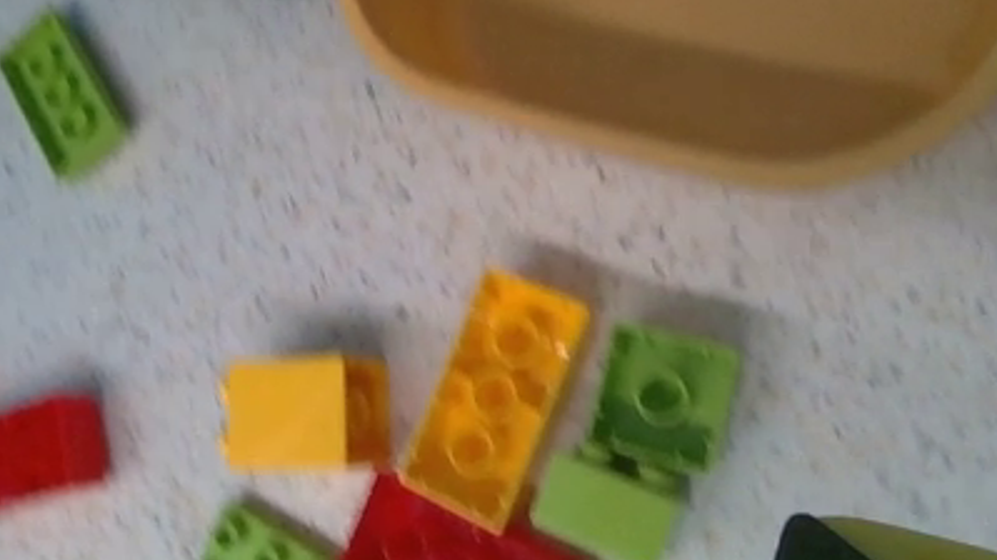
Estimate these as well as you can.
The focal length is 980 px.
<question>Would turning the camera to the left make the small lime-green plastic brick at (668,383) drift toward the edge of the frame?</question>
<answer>Yes</answer>
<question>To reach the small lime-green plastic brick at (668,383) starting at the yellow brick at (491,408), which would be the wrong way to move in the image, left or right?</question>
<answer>Left</answer>
